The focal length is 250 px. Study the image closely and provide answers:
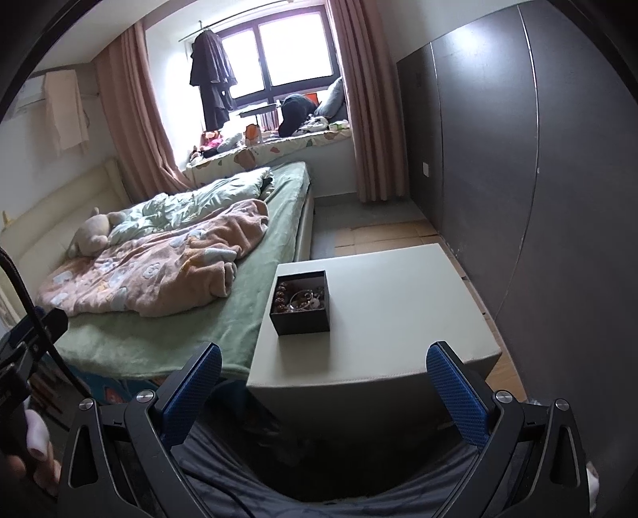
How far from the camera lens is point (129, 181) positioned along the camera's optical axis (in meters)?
1.771

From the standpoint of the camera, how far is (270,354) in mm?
425

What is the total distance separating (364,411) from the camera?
1.391 feet

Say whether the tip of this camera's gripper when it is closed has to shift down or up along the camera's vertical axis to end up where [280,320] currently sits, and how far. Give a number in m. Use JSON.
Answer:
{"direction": "down", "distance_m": 0.047}

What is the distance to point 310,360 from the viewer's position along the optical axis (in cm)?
40.5

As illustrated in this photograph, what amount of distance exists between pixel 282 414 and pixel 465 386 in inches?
18.42

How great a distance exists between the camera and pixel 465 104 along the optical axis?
72.4 centimetres

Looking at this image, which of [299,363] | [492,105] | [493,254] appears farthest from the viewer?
[493,254]

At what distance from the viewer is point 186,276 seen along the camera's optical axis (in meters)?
0.546

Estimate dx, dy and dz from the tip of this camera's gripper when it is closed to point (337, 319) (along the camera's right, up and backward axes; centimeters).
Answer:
(2.8, -5.1, -34.4)

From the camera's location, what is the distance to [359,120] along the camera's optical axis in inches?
59.04

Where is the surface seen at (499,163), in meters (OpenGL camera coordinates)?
(0.638, 0.402, -0.649)

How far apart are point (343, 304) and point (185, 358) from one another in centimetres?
35.9

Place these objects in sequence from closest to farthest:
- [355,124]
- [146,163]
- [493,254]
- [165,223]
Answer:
[493,254], [165,223], [355,124], [146,163]

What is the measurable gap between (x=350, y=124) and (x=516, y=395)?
1.859 metres

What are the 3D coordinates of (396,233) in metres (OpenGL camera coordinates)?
(0.483, 0.269, -1.544)

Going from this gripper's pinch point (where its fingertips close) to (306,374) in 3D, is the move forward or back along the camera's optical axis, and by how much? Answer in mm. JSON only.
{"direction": "forward", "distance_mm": 252}

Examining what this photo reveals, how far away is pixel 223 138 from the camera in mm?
2320

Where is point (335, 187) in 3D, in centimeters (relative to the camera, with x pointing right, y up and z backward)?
(11.0, 73.5, -200.1)

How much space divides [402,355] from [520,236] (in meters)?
0.641

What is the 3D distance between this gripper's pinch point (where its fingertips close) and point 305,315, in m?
0.303

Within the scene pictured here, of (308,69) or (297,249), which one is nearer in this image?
(297,249)

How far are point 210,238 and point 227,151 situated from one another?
5.729 ft

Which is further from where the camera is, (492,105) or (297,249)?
(297,249)

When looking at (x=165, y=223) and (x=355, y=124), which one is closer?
(x=165, y=223)

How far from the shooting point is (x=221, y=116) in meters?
1.928

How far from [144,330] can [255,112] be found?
189.5cm
